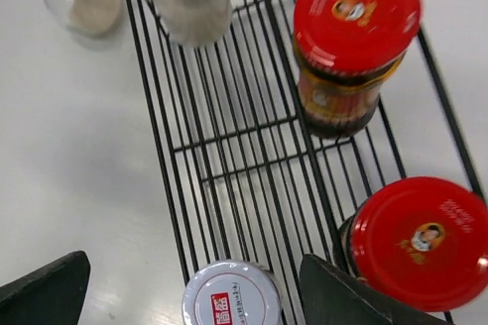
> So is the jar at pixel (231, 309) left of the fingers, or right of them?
right
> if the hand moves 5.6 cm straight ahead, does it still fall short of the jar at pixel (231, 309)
No
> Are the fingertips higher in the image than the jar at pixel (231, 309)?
Yes
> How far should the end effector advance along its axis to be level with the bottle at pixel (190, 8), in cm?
24.5
